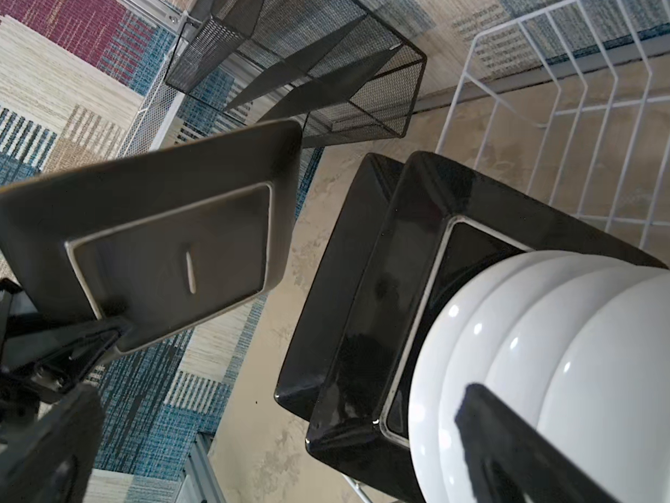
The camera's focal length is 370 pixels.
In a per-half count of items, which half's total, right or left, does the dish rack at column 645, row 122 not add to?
left
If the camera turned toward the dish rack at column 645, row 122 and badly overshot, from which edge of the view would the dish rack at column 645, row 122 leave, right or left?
left
